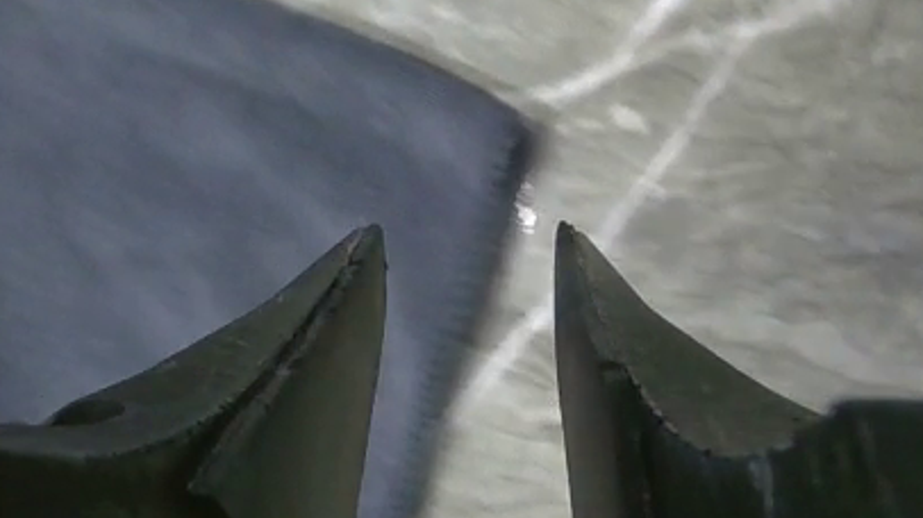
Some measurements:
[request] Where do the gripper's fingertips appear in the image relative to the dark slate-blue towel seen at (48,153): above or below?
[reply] Below
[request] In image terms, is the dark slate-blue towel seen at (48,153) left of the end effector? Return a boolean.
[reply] True
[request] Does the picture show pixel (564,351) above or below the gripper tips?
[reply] Below
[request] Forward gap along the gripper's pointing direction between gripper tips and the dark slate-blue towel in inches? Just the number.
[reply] 3.3
